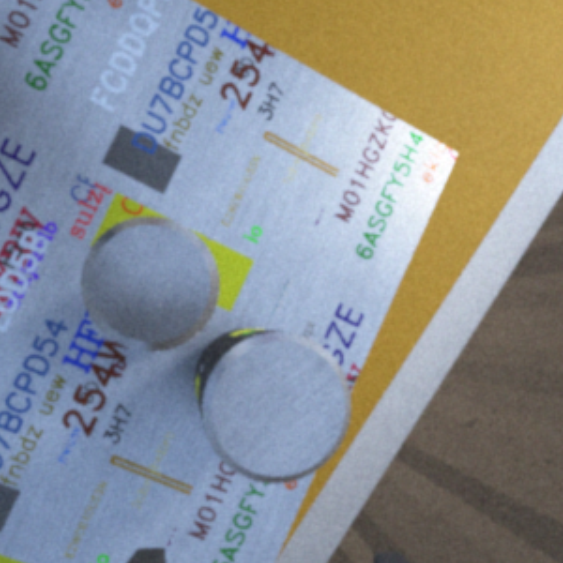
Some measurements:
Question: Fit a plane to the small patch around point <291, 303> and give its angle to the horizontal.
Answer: 0 degrees

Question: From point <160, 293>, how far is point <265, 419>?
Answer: 7 centimetres

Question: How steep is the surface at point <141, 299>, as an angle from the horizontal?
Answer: 0 degrees

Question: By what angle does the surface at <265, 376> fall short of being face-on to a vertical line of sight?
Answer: 0 degrees

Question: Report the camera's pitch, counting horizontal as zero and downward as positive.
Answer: 78 degrees

